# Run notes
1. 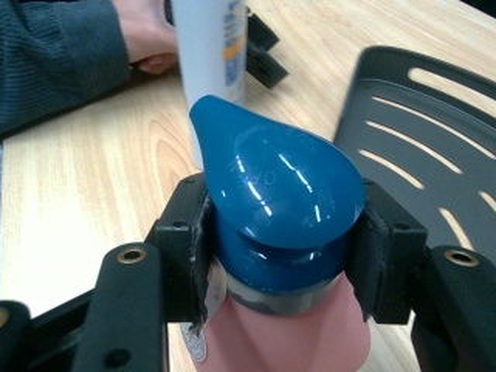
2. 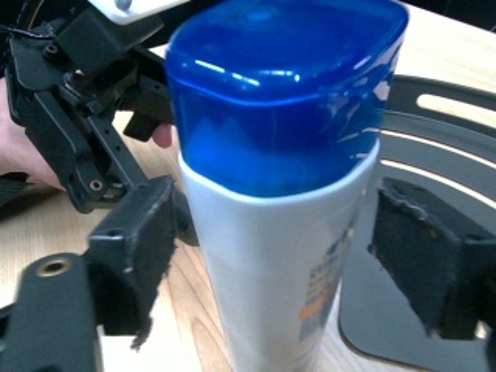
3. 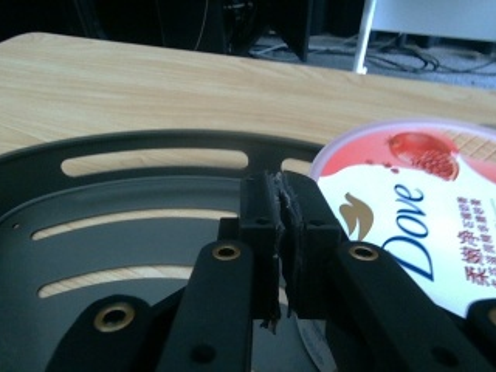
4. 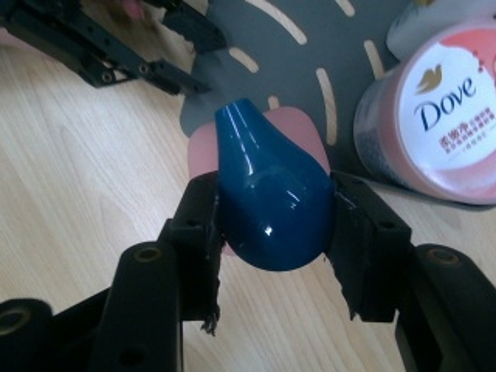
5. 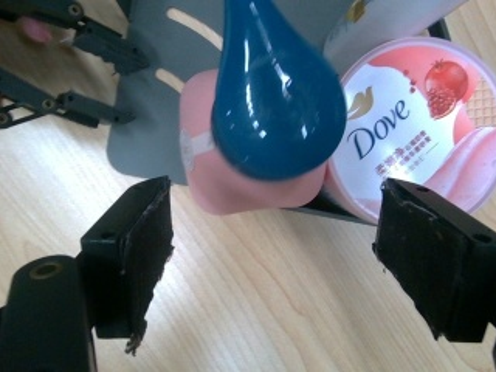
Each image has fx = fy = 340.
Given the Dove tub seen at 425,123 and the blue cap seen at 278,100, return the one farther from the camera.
the Dove tub

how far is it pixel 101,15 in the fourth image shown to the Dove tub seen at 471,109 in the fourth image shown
0.248 m

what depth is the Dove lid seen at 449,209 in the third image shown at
0.105 m

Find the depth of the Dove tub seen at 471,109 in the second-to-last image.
0.178 m

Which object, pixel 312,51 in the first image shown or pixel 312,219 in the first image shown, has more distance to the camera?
pixel 312,51 in the first image shown

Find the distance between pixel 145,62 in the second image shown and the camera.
0.195 m

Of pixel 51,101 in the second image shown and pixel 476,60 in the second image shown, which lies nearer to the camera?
pixel 51,101 in the second image shown

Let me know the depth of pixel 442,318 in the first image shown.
0.062 m

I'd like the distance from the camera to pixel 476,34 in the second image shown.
0.426 m

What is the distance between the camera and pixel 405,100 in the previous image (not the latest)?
0.178 m

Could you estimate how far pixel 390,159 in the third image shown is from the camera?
0.125 m

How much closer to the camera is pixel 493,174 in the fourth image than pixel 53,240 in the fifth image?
0.043 m

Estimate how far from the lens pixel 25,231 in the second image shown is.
0.237 m

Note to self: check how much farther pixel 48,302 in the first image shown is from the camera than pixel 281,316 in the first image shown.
0.113 m

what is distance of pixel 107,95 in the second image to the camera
0.165 m

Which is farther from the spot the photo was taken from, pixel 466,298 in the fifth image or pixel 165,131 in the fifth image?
pixel 165,131 in the fifth image

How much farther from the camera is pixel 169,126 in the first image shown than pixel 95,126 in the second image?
0.143 m

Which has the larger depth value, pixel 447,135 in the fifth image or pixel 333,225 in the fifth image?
pixel 333,225 in the fifth image

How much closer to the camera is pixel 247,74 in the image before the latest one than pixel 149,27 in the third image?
1.010 m

